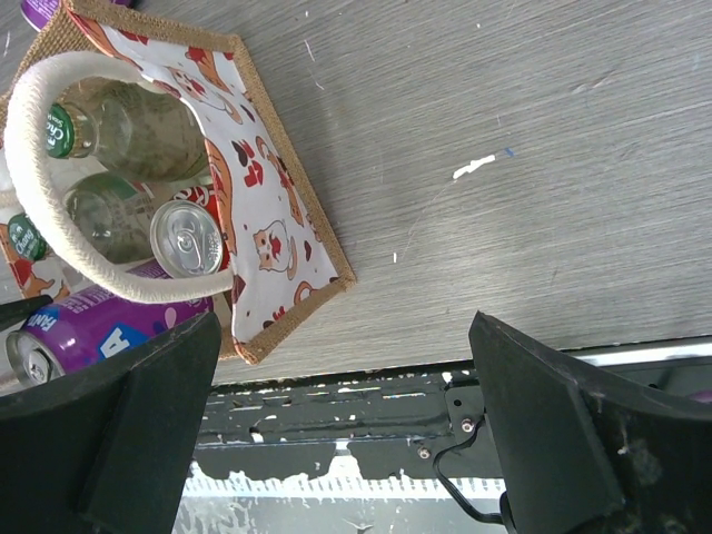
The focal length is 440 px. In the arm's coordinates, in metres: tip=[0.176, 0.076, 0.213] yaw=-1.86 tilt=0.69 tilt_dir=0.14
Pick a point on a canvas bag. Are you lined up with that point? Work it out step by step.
Canvas bag: pixel (273, 216)
Spot straight below the gripper: (433, 230)
Offset right in the image ≈ -0.087 m
Offset up in the image ≈ 0.019 m
Image right, in the arm's axes = (cos(yaw), sin(yaw)) = (cos(-1.86), sin(-1.86)) = (-0.285, -0.958)
Image up, in the arm's axes = (-sin(yaw), cos(yaw)) = (0.958, -0.285)
Move = offset right × image right + offset up × image up = -0.087 × (-0.285, -0.958) + 0.019 × (0.958, -0.285) = (0.043, 0.078) m
New position = tip + move = (0.176, 0.076) + (0.043, 0.078) = (0.219, 0.154) m
Distance to move = √(0.043² + 0.078²) = 0.089 m
Lined up (within 0.02 m)? 0.089 ≥ 0.02, so no
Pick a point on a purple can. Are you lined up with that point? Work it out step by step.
Purple can: pixel (70, 334)
Spot straight below the gripper: (433, 230)
Offset right in the image ≈ -0.169 m
Offset up in the image ≈ -0.039 m
Image right, in the arm's axes = (cos(yaw), sin(yaw)) = (cos(-1.86), sin(-1.86)) = (-0.285, -0.958)
Image up, in the arm's axes = (-sin(yaw), cos(yaw)) = (0.958, -0.285)
Move = offset right × image right + offset up × image up = -0.169 × (-0.285, -0.958) + (-0.039) × (0.958, -0.285) = (0.011, 0.173) m
New position = tip + move = (0.176, 0.076) + (0.011, 0.173) = (0.187, 0.249) m
Distance to move = √(0.011² + 0.173²) = 0.173 m
Lined up (within 0.02 m)? 0.173 ≥ 0.02, so no
